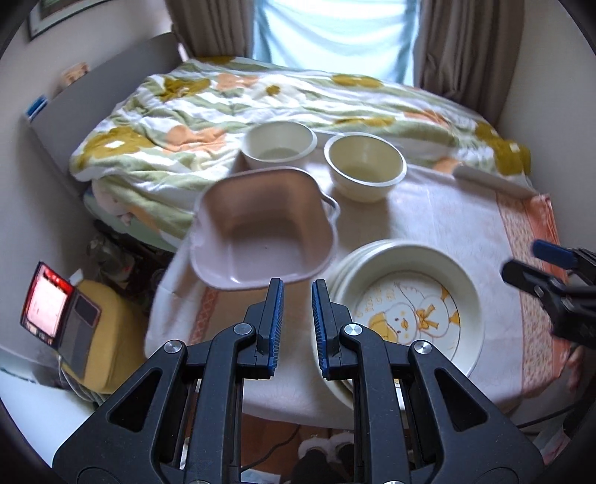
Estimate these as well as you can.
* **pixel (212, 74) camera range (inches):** 39
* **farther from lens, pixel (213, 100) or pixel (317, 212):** pixel (213, 100)
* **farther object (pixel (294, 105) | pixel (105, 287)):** pixel (294, 105)
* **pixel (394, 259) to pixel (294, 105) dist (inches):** 32
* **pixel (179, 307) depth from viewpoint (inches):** 9
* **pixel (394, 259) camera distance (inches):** 9
